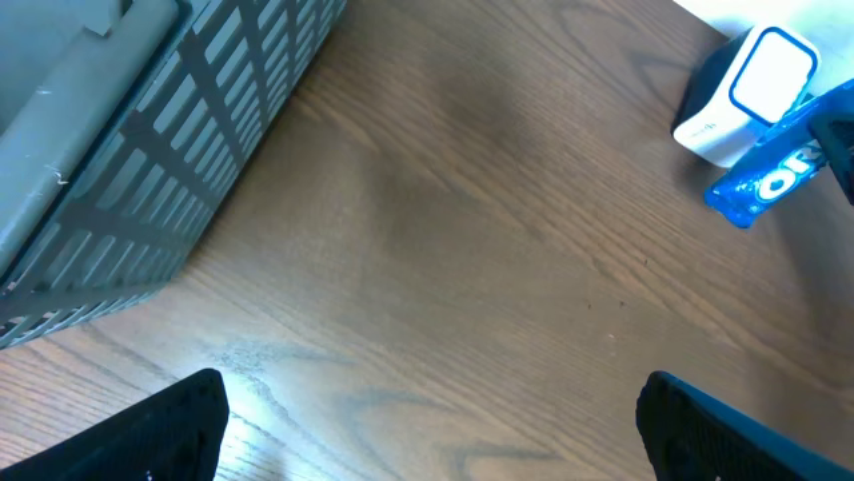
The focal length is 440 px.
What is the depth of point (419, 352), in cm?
39.9
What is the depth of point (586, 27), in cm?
48.6
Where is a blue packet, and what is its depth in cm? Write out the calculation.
Position in the image: (778, 166)
Edge pixels: (769, 130), (813, 176)
Size in pixels = sqrt((813 - 769)^2 + (176 - 130)^2) = 64 px
Physical size: about 5.3 cm
Distance = focal length * physical size / size in pixels = 440 * 5.3 / 64 = 36.4 cm
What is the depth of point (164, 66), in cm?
15.4
